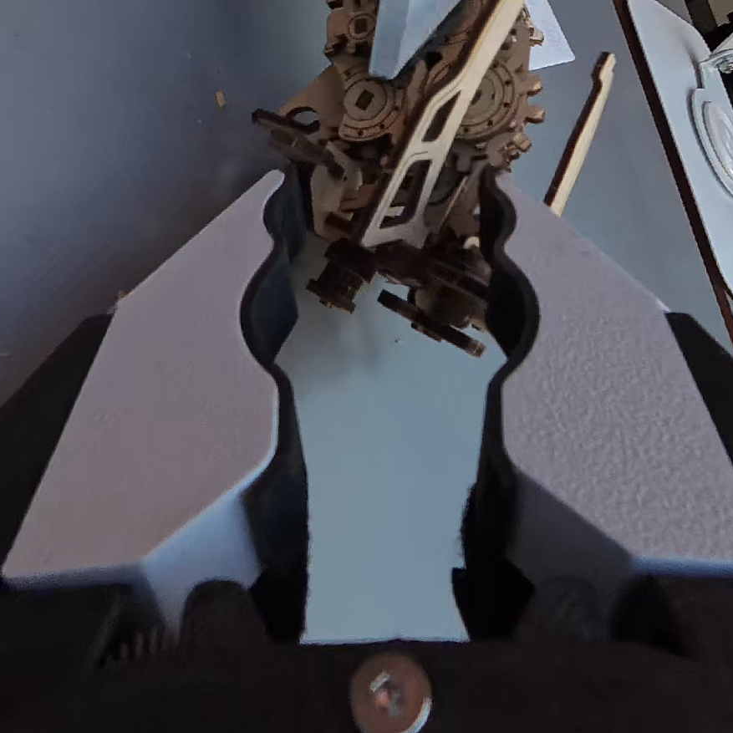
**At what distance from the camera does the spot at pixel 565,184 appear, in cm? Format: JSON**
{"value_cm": 15.2}

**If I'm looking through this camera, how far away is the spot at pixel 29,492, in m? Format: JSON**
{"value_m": 0.076}

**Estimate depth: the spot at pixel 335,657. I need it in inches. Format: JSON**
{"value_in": 2.3}

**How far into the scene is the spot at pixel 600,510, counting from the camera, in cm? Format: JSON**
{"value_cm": 7.1}

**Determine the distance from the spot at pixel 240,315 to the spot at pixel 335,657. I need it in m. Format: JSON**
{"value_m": 0.048}

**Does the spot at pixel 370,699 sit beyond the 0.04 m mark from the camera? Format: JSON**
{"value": true}

